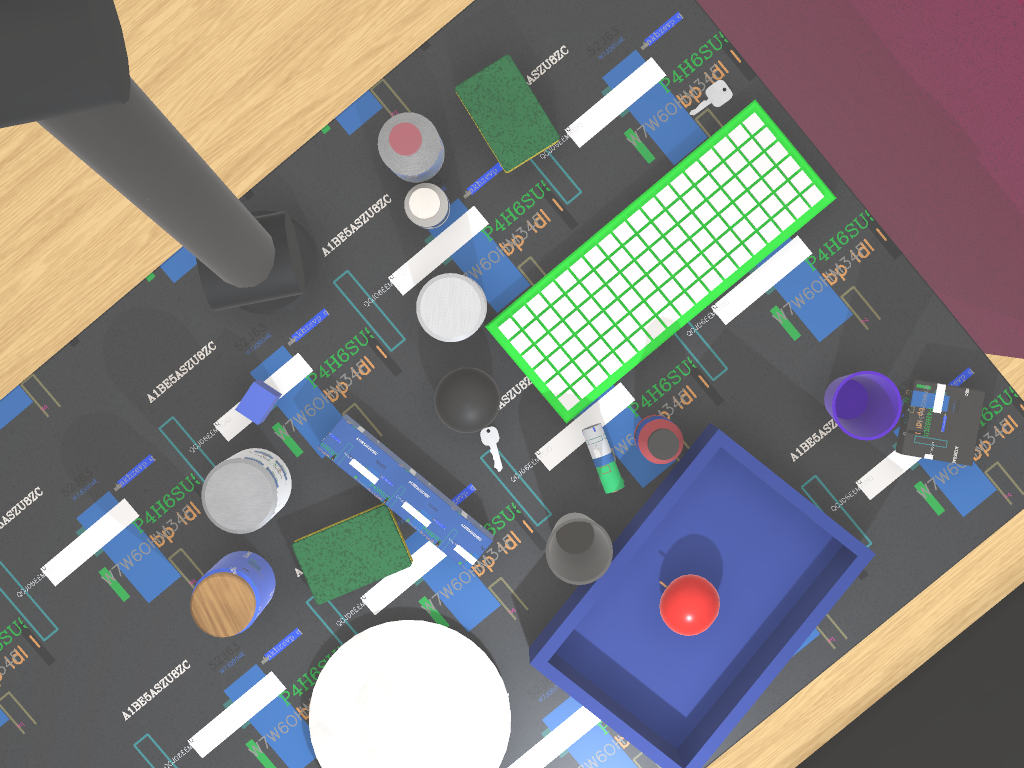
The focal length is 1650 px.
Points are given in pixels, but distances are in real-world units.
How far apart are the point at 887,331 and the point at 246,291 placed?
65.4 centimetres

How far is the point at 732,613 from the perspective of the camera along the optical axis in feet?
5.631

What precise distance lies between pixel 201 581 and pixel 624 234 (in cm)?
54.3

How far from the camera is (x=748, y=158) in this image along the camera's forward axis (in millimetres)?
1676

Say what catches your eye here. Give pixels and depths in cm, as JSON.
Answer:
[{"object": "cup", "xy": [578, 549], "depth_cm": 171.2}, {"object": "key", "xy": [491, 442], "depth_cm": 170.6}]

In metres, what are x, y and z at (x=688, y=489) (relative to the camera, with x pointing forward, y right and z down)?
(1.709, 0.182, 0.109)

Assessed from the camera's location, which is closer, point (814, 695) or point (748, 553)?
point (748, 553)

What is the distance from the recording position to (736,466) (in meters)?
1.708

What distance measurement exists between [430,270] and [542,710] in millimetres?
472

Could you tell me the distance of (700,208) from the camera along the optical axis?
167.9cm

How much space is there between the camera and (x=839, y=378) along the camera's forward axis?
1675 mm

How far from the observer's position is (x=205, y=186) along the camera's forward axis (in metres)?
1.243

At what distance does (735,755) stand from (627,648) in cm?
87.7

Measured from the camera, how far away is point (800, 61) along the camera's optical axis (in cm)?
216.3

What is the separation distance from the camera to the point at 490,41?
66.38 inches

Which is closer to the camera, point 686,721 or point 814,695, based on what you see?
point 686,721

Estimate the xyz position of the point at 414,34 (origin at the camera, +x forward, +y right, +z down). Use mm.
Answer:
(2455, -145, -519)
